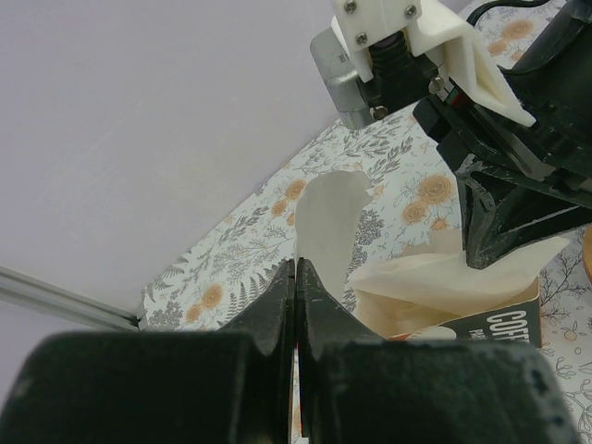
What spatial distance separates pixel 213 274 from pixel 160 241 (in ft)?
0.37

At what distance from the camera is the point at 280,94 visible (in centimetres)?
56.4

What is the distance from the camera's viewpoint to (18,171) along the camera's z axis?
0.46m

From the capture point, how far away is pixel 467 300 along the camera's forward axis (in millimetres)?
266

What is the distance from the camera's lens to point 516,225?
198 mm

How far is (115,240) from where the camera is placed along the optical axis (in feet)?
1.88

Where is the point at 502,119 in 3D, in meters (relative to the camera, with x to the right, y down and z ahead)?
(0.076, -0.039, 0.136)

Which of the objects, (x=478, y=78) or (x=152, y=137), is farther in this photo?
(x=152, y=137)

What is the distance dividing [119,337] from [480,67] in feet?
0.44

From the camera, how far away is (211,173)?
588 millimetres

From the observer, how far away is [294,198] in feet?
1.92

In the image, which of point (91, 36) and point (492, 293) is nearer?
point (492, 293)

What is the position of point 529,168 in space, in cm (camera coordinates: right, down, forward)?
(8.8, -2.1, 13.9)

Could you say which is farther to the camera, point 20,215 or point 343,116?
point 20,215

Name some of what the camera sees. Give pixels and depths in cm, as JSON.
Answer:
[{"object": "carton", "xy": [490, 324], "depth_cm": 27.4}, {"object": "thin white coffee filter", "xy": [328, 220], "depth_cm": 16.4}]

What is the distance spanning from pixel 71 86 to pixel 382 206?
16.44 inches

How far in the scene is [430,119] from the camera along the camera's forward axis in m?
0.16

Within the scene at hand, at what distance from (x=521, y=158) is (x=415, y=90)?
5.4 cm
